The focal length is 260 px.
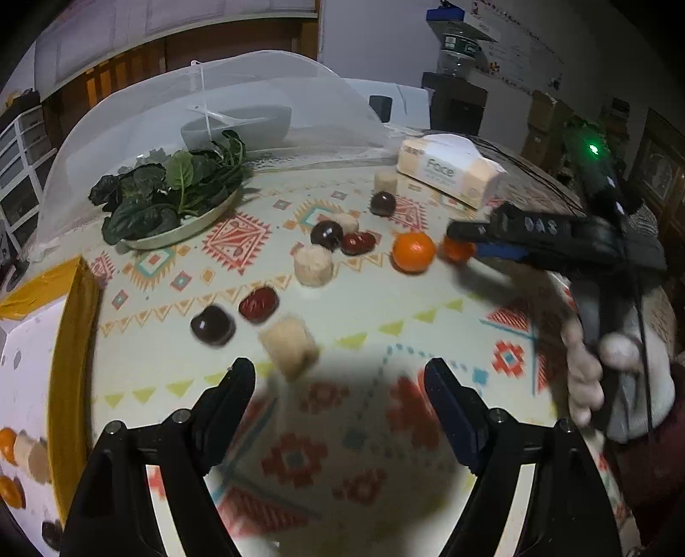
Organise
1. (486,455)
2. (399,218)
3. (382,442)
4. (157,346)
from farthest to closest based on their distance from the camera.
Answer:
1. (399,218)
2. (157,346)
3. (382,442)
4. (486,455)

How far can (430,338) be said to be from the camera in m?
0.180

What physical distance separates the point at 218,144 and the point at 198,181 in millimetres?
81

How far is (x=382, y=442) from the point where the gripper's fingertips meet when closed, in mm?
57

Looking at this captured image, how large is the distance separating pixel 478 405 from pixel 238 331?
0.155m

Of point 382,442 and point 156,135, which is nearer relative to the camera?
point 382,442

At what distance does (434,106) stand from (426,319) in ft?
5.047

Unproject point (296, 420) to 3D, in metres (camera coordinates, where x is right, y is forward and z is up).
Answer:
(-0.026, 0.137, -0.075)

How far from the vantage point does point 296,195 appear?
0.993 ft

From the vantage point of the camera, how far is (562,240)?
111 millimetres

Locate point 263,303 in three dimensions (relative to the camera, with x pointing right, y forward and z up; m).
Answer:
(-0.053, 0.175, -0.009)

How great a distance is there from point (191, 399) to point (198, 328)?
47 millimetres

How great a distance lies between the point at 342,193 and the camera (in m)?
0.311

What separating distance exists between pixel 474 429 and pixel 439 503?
8.5cm

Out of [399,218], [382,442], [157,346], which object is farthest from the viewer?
[399,218]

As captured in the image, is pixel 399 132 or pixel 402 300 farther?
pixel 399 132

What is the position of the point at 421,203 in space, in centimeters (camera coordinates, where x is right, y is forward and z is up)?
(10.2, 30.9, 11.0)

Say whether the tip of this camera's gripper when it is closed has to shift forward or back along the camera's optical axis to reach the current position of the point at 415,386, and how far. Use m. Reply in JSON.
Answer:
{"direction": "forward", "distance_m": 0.025}

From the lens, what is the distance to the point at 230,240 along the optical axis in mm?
241

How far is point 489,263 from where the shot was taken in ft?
0.792

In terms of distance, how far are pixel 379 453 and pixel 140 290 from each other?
0.770 ft

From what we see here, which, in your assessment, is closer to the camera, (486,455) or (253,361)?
(486,455)

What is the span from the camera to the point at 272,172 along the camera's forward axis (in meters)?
0.350

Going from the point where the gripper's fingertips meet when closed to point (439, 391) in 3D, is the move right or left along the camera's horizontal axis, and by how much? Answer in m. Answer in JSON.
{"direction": "right", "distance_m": 0.040}

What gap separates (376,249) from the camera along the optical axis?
9.52 inches

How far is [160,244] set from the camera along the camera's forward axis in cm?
22.3

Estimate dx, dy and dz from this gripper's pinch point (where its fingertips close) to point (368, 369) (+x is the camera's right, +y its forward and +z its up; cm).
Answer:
(1.8, 3.1, -1.6)
